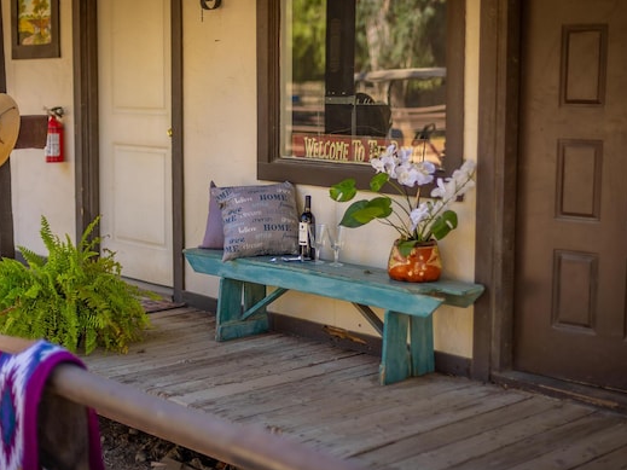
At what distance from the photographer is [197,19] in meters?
6.84

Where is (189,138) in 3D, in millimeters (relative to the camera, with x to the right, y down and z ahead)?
(-778, -605, 6974)

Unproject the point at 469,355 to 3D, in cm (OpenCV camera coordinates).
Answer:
(76, 59, 543)

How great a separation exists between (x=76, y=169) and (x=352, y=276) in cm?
315

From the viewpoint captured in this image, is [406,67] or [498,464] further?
[406,67]

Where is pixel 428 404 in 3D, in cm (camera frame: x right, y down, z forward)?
(51, 76, 501)

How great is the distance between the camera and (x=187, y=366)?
562cm

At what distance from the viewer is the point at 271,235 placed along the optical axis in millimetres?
5982

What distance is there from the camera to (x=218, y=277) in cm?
673

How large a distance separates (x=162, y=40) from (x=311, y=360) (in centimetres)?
257

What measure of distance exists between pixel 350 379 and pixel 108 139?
3.17 metres

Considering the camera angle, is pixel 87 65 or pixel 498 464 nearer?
pixel 498 464

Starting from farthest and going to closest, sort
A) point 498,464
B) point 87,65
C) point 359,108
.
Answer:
point 87,65
point 359,108
point 498,464

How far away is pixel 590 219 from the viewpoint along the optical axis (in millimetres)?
5013

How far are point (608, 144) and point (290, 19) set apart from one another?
214 centimetres

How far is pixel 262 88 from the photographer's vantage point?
6.38m

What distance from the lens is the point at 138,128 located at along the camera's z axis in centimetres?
747

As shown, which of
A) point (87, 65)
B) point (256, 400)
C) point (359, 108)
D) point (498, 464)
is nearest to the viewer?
point (498, 464)

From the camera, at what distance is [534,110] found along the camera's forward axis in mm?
5172

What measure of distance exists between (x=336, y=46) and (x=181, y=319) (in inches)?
74.9

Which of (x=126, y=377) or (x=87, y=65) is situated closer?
(x=126, y=377)

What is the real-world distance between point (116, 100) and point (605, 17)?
3834 mm

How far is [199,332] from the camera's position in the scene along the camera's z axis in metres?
6.35
